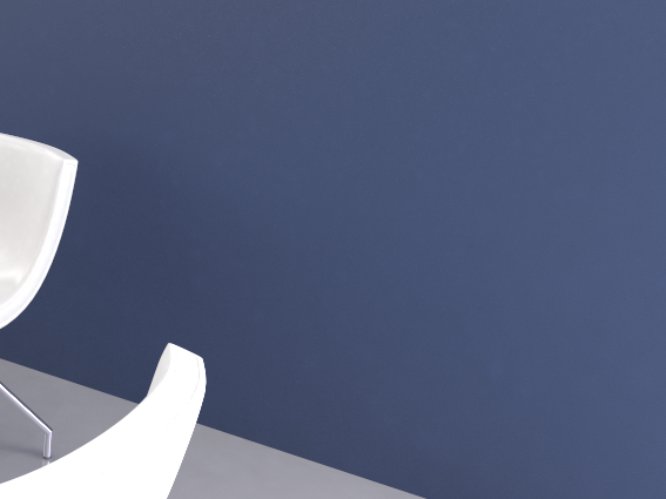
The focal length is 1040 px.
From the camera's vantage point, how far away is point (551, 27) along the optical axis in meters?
2.36

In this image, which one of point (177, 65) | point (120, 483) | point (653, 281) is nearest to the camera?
point (120, 483)

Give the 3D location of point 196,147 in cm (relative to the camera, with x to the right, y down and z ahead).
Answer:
(-37, -28, 279)

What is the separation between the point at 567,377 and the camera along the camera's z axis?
2532 mm

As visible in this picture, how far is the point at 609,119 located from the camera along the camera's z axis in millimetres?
2358

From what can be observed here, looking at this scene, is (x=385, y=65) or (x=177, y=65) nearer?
(x=385, y=65)

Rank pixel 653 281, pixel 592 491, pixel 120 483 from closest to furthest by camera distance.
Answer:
pixel 120 483
pixel 653 281
pixel 592 491

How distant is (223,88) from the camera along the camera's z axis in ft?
8.93

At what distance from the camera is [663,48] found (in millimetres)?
2280

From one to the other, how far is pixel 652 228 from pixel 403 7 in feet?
2.55

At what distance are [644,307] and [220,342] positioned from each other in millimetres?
1145

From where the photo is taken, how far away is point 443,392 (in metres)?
2.67

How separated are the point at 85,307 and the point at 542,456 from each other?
1371mm

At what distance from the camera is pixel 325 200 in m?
2.68

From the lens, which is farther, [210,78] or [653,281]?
[210,78]

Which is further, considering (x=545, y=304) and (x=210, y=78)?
(x=210, y=78)

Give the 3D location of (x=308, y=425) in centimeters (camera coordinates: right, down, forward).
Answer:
(-7, 48, 285)

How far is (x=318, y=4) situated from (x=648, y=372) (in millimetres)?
1189

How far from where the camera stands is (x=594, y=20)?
2.32 meters

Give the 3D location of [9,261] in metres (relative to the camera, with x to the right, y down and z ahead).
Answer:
(-0.78, 0.03, 2.49)

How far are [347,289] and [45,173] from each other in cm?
81

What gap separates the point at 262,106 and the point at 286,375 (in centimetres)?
73

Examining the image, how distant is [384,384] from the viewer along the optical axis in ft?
8.96
